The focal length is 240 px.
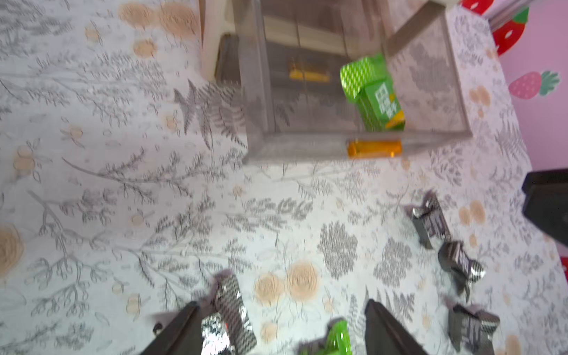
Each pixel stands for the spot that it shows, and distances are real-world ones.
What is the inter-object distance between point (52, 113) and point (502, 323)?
62.1 centimetres

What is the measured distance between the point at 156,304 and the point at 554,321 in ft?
2.11

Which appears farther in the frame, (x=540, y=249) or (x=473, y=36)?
(x=473, y=36)

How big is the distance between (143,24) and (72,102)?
10.7cm

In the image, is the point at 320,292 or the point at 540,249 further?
the point at 540,249

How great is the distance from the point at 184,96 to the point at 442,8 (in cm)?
25.9

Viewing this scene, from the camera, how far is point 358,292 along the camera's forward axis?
0.909 ft

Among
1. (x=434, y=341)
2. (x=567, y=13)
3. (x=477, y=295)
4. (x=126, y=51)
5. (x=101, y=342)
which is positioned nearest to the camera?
(x=101, y=342)

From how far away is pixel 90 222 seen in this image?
20.2 cm

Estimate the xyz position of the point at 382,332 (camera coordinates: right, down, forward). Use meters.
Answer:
(0.031, 0.045, 0.072)

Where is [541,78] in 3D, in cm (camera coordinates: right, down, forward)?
(62.0, -22.2, 55.4)

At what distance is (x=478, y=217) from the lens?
0.39m

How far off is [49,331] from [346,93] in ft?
1.00

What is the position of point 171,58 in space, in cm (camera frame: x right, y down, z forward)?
(-12.3, -12.1, 25.9)

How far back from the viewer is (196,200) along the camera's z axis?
0.24 metres

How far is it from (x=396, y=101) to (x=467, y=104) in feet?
1.19

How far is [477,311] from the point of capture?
0.33m

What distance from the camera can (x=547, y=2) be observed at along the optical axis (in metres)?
0.55

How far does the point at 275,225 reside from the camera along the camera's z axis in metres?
0.26

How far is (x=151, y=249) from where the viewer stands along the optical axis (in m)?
0.21

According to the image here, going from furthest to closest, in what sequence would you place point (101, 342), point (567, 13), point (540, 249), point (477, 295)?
1. point (567, 13)
2. point (540, 249)
3. point (477, 295)
4. point (101, 342)

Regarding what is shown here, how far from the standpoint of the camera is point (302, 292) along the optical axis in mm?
253
